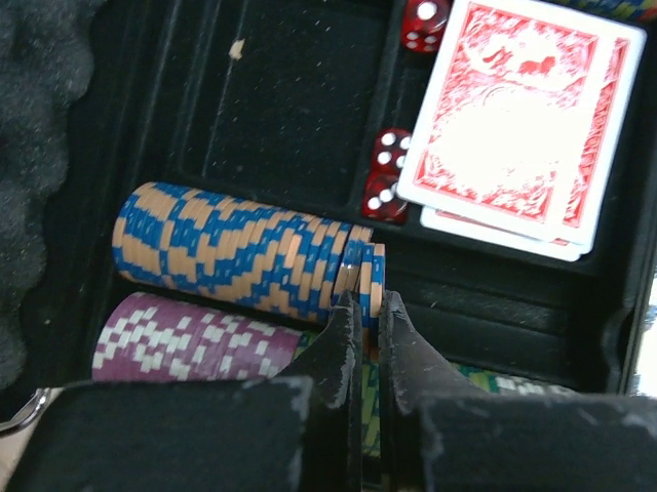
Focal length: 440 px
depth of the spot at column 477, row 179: 16.4 cm
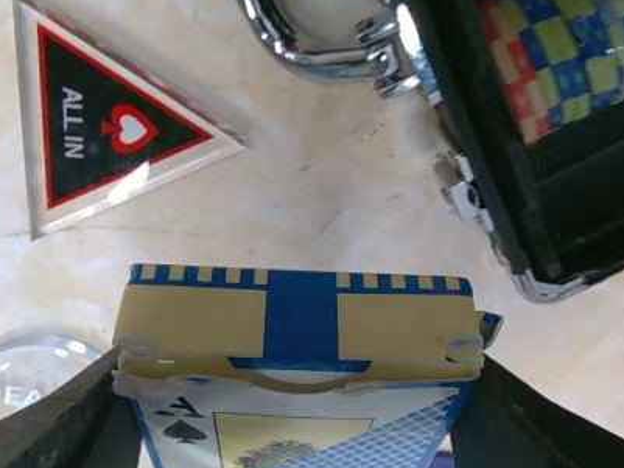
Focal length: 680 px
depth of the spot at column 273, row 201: 21.7 cm
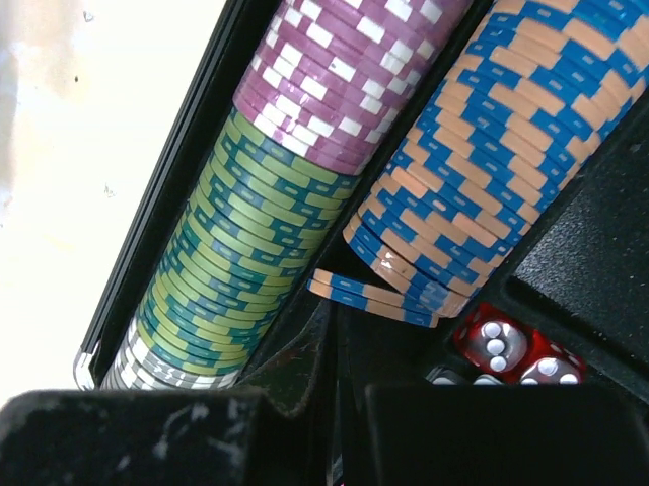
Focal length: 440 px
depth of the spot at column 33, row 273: 20.3 cm
